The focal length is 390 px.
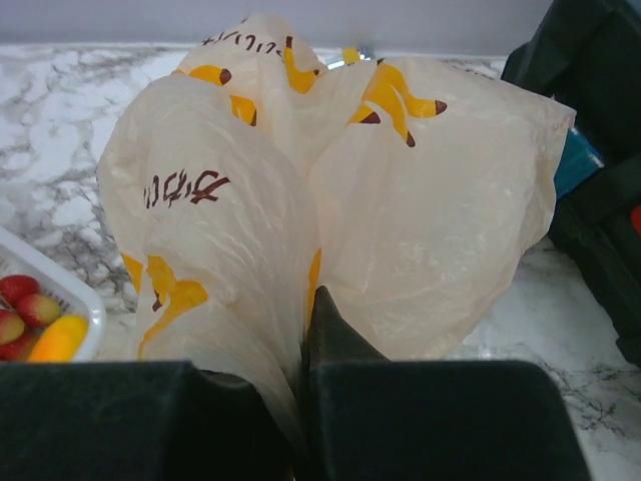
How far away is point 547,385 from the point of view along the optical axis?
3.3cm

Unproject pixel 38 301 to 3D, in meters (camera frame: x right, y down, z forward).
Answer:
(-0.304, 0.062, 0.415)

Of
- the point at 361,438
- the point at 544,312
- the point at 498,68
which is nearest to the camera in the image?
the point at 361,438

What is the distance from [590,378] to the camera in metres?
0.36

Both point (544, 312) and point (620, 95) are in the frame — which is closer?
point (620, 95)

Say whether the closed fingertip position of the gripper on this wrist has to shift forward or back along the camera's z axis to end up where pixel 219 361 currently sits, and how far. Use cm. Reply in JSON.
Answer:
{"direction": "back", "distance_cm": 7.0}

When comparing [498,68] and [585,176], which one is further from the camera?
[498,68]

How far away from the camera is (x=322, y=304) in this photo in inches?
4.78

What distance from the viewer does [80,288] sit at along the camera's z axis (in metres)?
0.34

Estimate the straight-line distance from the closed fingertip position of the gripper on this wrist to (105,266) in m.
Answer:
0.40

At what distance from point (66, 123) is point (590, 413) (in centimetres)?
69.6

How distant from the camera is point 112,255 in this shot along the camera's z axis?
46.3 cm

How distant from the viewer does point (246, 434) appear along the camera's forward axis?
0.180 feet

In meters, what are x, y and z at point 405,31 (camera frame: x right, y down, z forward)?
(0.100, -0.257, 0.475)

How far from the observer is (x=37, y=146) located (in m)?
0.53

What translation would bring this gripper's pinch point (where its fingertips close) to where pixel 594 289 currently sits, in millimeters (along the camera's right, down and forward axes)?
(262, 24, 217)

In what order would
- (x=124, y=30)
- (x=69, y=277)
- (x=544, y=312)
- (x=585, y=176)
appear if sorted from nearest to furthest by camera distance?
1. (x=585, y=176)
2. (x=69, y=277)
3. (x=544, y=312)
4. (x=124, y=30)

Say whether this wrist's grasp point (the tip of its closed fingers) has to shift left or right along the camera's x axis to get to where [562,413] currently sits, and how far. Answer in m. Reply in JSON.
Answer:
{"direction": "right", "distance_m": 0.025}

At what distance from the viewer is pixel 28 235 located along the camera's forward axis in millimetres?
486

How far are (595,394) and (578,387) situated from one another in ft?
0.05

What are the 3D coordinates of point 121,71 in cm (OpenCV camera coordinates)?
(-28.3, -24.0, 54.6)

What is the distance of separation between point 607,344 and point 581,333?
0.078 ft

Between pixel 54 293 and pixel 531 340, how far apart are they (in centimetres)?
50.9

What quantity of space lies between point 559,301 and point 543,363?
6.3 centimetres

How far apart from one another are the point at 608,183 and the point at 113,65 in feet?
1.99

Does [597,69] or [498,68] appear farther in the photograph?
[498,68]

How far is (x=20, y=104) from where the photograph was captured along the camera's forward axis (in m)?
0.55
